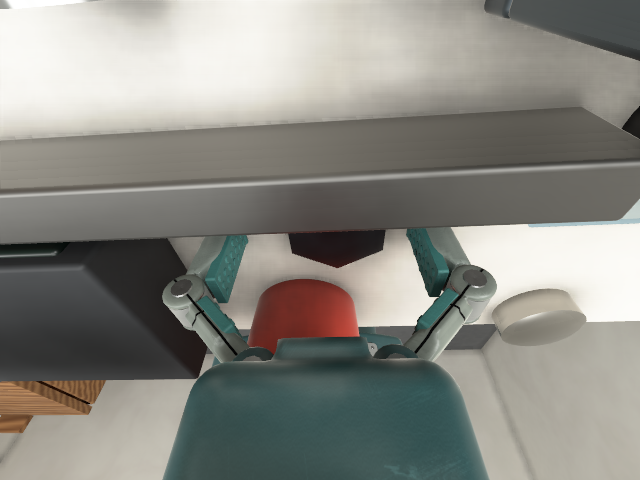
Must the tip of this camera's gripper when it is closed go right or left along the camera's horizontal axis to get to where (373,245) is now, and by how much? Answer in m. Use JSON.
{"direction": "right", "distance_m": 0.021}

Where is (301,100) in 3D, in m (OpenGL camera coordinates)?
(-0.006, 0.045, -0.089)

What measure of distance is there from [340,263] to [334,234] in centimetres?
2.0

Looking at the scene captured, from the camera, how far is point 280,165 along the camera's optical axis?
7.4 cm

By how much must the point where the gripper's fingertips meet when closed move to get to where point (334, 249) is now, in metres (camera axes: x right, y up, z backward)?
(0.004, -0.011, -0.002)

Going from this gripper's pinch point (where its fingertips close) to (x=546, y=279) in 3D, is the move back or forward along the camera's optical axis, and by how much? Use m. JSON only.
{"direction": "forward", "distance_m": 0.034}

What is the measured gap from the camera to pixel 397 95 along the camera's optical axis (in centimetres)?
8.8

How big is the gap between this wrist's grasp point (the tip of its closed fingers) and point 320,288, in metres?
0.045

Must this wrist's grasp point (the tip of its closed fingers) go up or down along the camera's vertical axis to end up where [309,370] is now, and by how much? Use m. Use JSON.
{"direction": "down", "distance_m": 0.034}

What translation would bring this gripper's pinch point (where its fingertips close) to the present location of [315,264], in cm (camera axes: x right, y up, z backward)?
(-0.5, -2.0, -2.7)

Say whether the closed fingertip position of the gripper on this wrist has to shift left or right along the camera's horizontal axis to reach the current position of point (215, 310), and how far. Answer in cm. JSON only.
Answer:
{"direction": "left", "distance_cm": 3.4}

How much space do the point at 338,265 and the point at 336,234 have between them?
2.1 cm

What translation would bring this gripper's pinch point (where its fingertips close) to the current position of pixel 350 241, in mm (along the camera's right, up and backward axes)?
(11, -8, 1)

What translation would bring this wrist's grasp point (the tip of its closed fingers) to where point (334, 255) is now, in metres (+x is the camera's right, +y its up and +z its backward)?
(0.004, -0.014, -0.006)

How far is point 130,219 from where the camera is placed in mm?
79

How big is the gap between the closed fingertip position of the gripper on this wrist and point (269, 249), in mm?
35

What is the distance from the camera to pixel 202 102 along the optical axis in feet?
0.295

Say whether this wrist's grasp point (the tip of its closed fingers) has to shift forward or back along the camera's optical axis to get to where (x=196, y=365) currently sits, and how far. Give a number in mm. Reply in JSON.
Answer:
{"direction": "forward", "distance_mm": 35}

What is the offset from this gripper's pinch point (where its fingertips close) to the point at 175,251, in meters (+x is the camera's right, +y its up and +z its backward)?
(-0.074, -0.013, -0.019)

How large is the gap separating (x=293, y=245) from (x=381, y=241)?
0.127 feet
